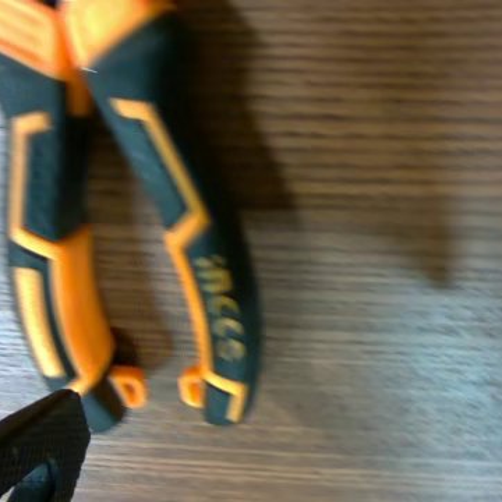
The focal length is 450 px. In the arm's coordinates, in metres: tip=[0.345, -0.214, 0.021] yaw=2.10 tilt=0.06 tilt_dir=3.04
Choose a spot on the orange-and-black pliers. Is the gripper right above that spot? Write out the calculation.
Orange-and-black pliers: pixel (55, 55)
Spot straight below the gripper: (302, 333)
Gap right in the image: about -0.045 m
Gap up in the image: about 0.069 m
Image right, in the arm's axes = (cos(yaw), sin(yaw)) = (cos(2.10), sin(2.10)) = (-0.505, 0.863)
Image up, in the arm's axes = (-sin(yaw), cos(yaw)) = (-0.863, -0.505)
Move = gap right * image right + gap up * image up = -0.045 * (-0.505, 0.863) + 0.069 * (-0.863, -0.505) = (-0.037, -0.074) m
Goal = tip + move = (0.345, -0.214) + (-0.037, -0.074) = (0.308, -0.288) m
Length of the move = sqrt((-0.037)^2 + (-0.074)^2) = 0.083 m
Lined up (within 0.02 m)? 0.083 >= 0.02, so no
